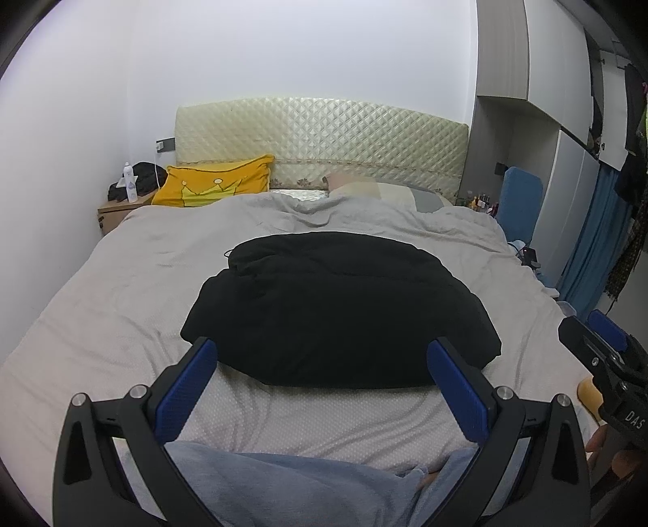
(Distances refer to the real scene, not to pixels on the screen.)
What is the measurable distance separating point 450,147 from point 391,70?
56.8 centimetres

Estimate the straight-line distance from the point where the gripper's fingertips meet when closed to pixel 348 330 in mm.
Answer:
223

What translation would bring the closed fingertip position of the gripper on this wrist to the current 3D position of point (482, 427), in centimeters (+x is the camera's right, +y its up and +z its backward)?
(5.2, -1.6, 7.5)

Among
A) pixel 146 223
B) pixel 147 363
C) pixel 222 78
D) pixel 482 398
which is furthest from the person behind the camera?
pixel 222 78

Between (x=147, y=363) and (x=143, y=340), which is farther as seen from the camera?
(x=143, y=340)

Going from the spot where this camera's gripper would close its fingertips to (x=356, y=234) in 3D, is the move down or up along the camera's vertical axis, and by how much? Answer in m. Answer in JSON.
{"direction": "up", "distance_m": 0.101}

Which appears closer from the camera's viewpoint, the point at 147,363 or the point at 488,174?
the point at 147,363

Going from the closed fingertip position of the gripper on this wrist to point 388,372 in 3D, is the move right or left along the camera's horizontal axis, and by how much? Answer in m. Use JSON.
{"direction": "right", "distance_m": 0.098}

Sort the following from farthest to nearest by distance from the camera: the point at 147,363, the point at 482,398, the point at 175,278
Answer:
the point at 175,278, the point at 147,363, the point at 482,398

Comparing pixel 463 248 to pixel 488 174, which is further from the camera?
pixel 488 174

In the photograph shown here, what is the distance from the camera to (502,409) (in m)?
0.06

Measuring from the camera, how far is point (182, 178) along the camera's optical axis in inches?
41.97

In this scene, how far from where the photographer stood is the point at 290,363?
0.33 m

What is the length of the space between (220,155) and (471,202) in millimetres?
1543

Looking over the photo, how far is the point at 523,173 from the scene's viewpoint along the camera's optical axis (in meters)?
0.89

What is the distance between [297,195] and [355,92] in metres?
0.67

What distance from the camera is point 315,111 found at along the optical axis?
1.11 metres

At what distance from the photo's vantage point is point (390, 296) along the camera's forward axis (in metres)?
0.37

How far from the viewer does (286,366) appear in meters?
0.33

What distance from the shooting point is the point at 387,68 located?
1.03m

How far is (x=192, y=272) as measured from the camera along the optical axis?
1.961 feet

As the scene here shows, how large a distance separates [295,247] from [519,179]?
3.984 feet

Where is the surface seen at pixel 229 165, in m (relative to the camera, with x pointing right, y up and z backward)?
(-0.485, 0.537, -1.167)

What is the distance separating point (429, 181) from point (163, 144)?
1.65m

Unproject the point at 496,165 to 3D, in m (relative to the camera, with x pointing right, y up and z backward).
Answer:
(1.174, 0.686, -1.268)

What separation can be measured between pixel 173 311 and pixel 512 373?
2.476 feet

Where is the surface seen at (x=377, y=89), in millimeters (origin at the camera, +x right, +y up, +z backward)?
(309, 987, -1099)
